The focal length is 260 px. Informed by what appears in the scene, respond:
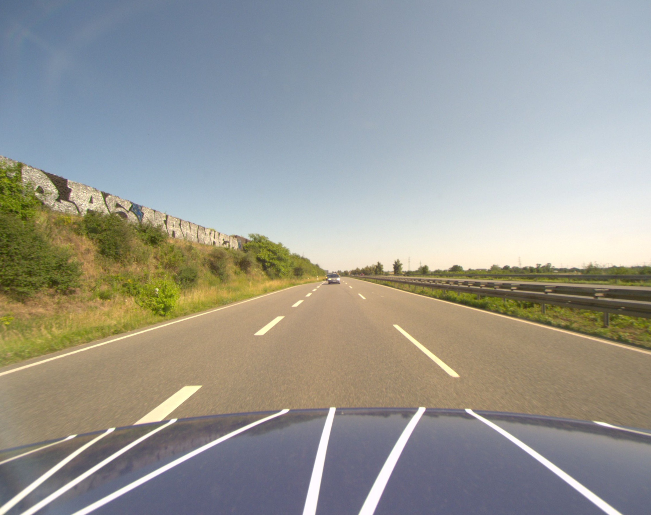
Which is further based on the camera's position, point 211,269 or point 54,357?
point 211,269

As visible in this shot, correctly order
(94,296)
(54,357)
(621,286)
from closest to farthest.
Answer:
(54,357) → (94,296) → (621,286)

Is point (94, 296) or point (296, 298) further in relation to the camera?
point (296, 298)

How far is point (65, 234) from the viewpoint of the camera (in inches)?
546

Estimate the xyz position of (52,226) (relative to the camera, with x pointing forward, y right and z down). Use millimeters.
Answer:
(13675, -13541, -1474)

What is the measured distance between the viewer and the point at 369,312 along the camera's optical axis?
10.5 meters

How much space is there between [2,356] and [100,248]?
11.7 metres

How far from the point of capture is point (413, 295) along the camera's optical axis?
17.4 metres

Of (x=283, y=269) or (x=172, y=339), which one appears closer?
(x=172, y=339)

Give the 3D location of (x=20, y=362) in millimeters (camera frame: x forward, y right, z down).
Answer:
(5393, -6155, 2131)

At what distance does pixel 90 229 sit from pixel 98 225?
427 mm

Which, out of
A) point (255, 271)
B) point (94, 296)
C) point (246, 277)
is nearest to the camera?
point (94, 296)

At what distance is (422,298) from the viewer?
15.0 metres

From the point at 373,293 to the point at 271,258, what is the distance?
2669cm

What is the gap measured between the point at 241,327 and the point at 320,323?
263 centimetres

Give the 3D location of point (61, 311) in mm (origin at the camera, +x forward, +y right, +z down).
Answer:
(9970, -9770, 2011)

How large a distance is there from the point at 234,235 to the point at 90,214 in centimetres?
2756

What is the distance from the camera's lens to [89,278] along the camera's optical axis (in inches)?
494

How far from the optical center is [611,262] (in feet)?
79.8

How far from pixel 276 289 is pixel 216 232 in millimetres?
12879

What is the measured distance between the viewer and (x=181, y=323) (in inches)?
382

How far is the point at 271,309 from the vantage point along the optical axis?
1299 cm

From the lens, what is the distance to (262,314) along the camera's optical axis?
11.4 m
